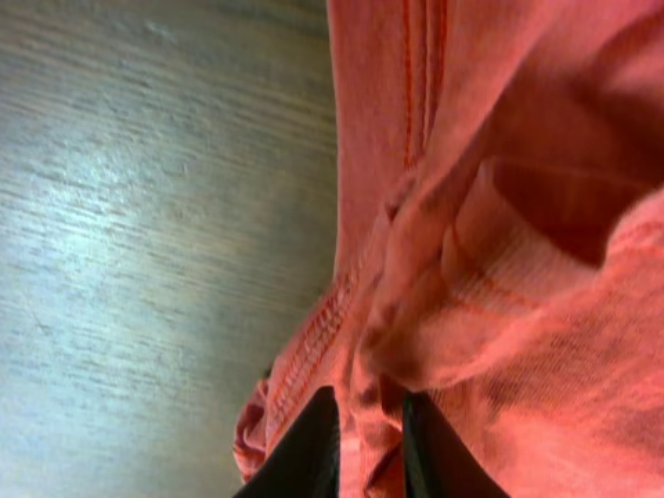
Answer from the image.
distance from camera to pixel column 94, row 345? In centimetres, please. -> about 16.3 centimetres
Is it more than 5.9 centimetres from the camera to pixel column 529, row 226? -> yep
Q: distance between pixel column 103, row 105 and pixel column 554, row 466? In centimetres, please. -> about 16.2 centimetres
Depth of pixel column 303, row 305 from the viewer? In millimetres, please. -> about 136 millimetres
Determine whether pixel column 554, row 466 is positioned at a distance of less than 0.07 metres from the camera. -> nope
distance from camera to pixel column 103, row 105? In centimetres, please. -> about 11.0 centimetres
